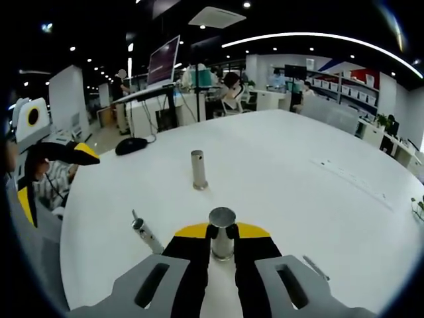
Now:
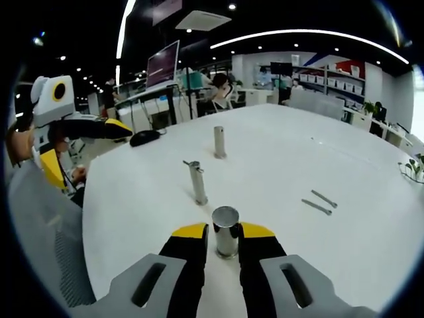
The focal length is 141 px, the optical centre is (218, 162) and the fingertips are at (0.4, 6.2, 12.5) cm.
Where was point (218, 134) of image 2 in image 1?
[196, 161]
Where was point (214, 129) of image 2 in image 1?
[192, 155]
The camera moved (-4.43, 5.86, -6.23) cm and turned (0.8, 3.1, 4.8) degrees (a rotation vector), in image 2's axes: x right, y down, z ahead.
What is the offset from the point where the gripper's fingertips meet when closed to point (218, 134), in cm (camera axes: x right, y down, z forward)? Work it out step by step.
Match in image 1: (196, 161)
Lens distortion: small
With the camera's turn undone = (196, 161) rotated by (-0.8, -3.1, -4.8) degrees = (188, 165)
Parallax in y = 165 - 134 = 31 px
Pixels from centre = 165 - 162 = 3 px
Depth = (focal length * move down - pixels from centre * move ahead) / parallax = (141 * 5.86 - 3 * (-6.23)) / 31 = (826.26 - (-18.69)) / 31 = 844.95 / 31 = 27.3 cm
Right of the camera = (x - centre x) * depth / focal length = (218 - 218) * 27.3 / 141 = 0.0 cm
Down from the camera = (y - centre y) * depth / focal length = (134 - 162) * 27.3 / 141 = -5.4 cm
Offset = (right, down, depth) - fingertips = (0.0, -5.4, 27.3) - (0.4, 6.2, 12.5) = (-0.4, -11.6, 14.8) cm
Would the fingertips close on that exact spot? no
